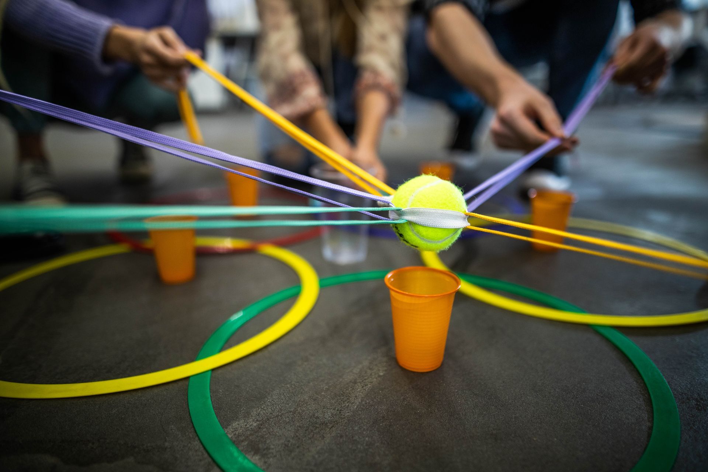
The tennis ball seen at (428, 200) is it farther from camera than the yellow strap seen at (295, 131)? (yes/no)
no
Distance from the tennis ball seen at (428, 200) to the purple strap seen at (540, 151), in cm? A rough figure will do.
26 centimeters
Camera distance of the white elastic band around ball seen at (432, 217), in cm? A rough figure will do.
41 centimeters
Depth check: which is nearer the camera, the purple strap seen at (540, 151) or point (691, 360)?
point (691, 360)
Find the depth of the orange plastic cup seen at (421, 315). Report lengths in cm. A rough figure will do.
43 centimeters
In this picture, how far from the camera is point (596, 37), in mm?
891 millimeters
